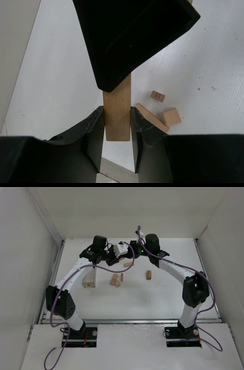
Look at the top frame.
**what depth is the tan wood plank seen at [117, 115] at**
13.9 centimeters.

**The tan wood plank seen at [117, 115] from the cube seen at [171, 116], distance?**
19.7 centimeters.

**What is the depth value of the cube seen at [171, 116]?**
30.4 centimeters.

